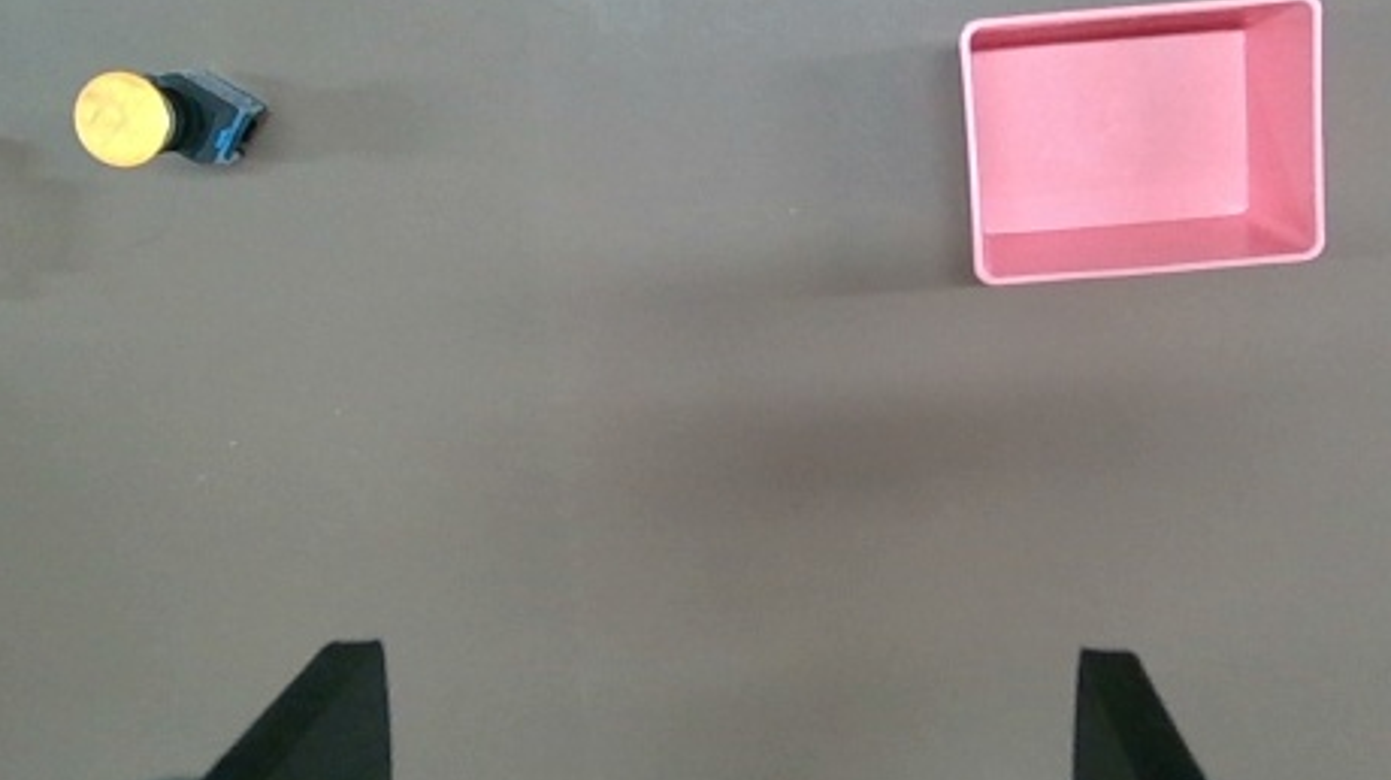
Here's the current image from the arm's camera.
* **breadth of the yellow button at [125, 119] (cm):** 3.9
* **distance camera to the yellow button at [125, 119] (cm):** 46.8
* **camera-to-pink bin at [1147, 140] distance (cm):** 53.8
